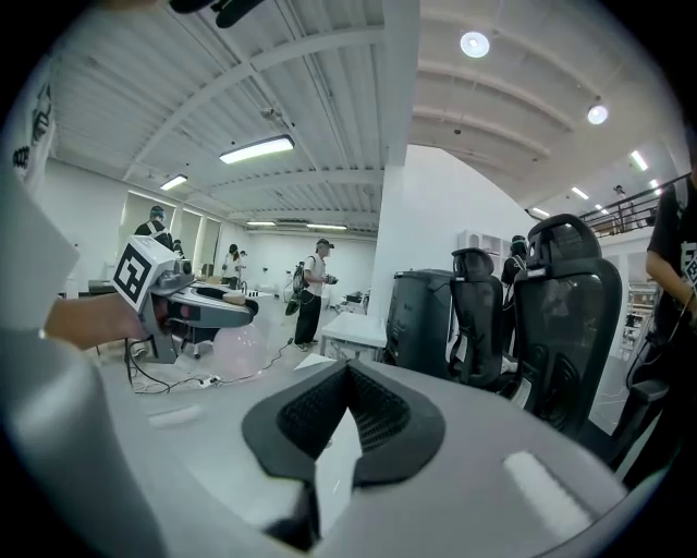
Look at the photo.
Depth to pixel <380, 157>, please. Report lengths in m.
1.961 meters
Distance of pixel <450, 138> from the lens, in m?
3.633 meters
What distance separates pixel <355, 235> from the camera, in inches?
185.5 inches
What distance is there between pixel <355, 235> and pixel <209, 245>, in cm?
467.1 centimeters
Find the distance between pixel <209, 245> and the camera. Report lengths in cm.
429.2 centimeters
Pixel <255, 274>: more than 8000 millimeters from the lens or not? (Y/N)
N
